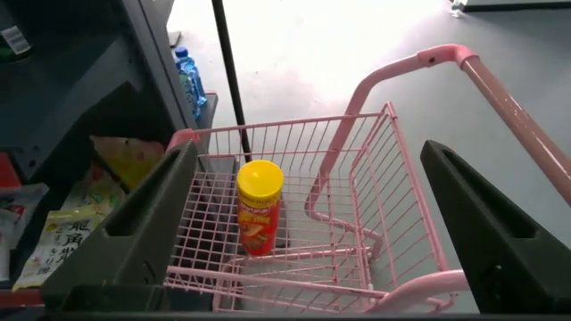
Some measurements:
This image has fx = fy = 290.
Depth estimate for the yellow lid at <260, 178>, please. [centimeters]
41.4 centimeters
Depth estimate for the point at <537, 193>, please. [centimeters]
130.0 centimeters
Depth estimate for the point at <95, 25>, please. [centimeters]
48.2 centimeters
